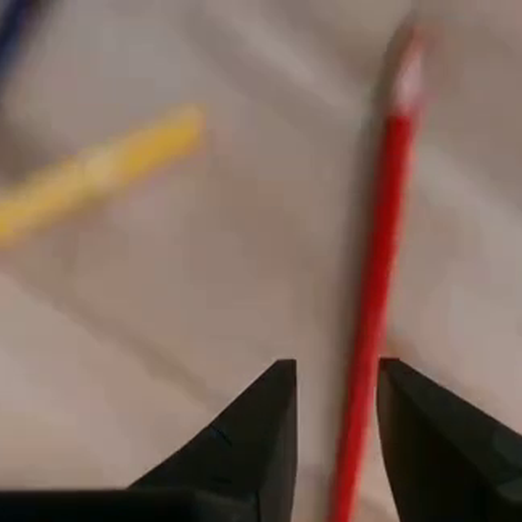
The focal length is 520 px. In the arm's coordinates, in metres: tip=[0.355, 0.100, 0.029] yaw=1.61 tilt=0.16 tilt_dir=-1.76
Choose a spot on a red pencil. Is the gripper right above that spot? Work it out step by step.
Red pencil: at (406, 81)
Spot straight below the gripper: (351, 318)
Offset right in the picture: about 0.010 m
Offset up in the picture: about 0.061 m
Picture right, in the arm's axes = (cos(yaw), sin(yaw)) = (cos(1.61), sin(1.61)) = (-0.039, 0.999)
Picture up, in the arm's axes = (-sin(yaw), cos(yaw)) = (-0.999, -0.039)
Move = offset right * picture right + offset up * picture up = 0.010 * (-0.039, 0.999) + 0.061 * (-0.999, -0.039) = (-0.061, 0.008) m
Goal = tip + move = (0.355, 0.100) + (-0.061, 0.008) = (0.294, 0.108) m
Length of the move = sqrt((-0.061)^2 + 0.008^2) = 0.062 m
Lined up (within 0.02 m)? 0.062 >= 0.02, so no
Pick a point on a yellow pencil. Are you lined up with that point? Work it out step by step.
Yellow pencil: at (78, 182)
Spot straight below the gripper: (351, 318)
Offset right in the picture: about -0.072 m
Offset up in the picture: about 0.036 m
Picture right, in the arm's axes = (cos(yaw), sin(yaw)) = (cos(1.61), sin(1.61)) = (-0.039, 0.999)
Picture up, in the arm's axes = (-sin(yaw), cos(yaw)) = (-0.999, -0.039)
Move = offset right * picture right + offset up * picture up = -0.072 * (-0.039, 0.999) + 0.036 * (-0.999, -0.039) = (-0.033, -0.073) m
Goal = tip + move = (0.355, 0.100) + (-0.033, -0.073) = (0.322, 0.027) m
Length of the move = sqrt((-0.033)^2 + (-0.073)^2) = 0.080 m
Lined up (within 0.02 m)? 0.080 >= 0.02, so no
